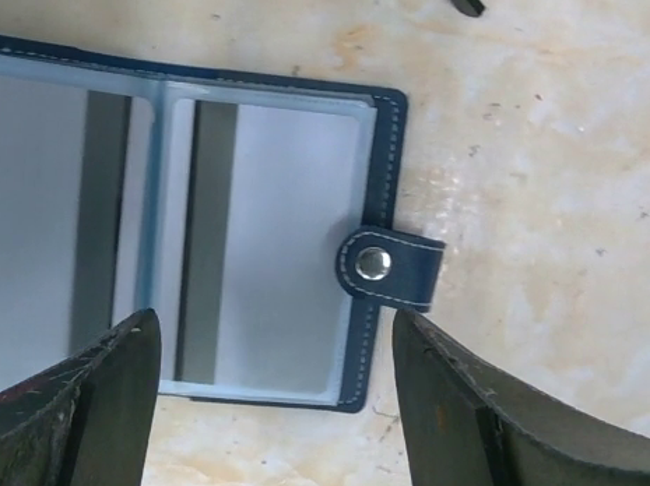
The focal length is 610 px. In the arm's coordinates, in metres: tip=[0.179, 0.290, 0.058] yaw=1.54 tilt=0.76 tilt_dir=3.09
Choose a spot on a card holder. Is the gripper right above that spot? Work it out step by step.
Card holder: at (63, 186)
Where the gripper would land: (276, 295)
Offset right in the image: about -0.056 m
Offset up in the image: about 0.032 m
Image right, in the arm's axes = (cos(yaw), sin(yaw)) = (cos(1.54), sin(1.54)) = (0.031, 1.000)
Image up, in the arm's axes = (-sin(yaw), cos(yaw)) = (-1.000, 0.031)
Move = offset right * image right + offset up * image up = -0.056 * (0.031, 1.000) + 0.032 * (-1.000, 0.031) = (-0.034, -0.055) m
Target = tip + move = (0.179, 0.290) + (-0.034, -0.055) = (0.145, 0.235) m
Distance to move = sqrt((-0.034)^2 + (-0.055)^2) = 0.065 m
Lined up (within 0.02 m)? 0.065 >= 0.02, so no
